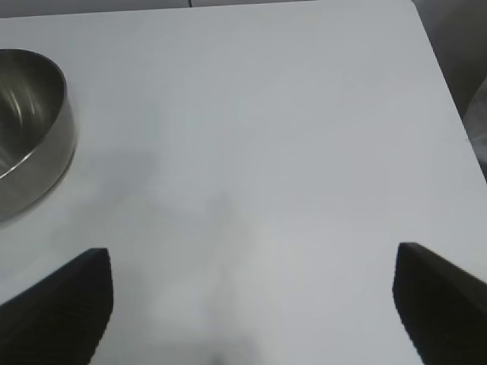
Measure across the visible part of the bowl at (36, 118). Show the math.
Actual span ≈ 15.6 cm
Edge pixels: (37, 54), (37, 200)
Span in the image = 200 - 54 = 146 px
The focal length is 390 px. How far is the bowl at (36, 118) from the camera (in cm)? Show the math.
Depth = focal length · actual span / span in the image = 390 · 15.6 / 146 = 41.7 cm
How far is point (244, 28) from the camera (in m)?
0.576
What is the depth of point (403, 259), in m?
0.115
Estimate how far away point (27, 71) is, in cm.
42.9
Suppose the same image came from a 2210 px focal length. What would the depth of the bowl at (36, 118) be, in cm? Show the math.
Depth = focal length · actual span / span in the image = 2210 · 15.6 / 146 = 236.1 cm
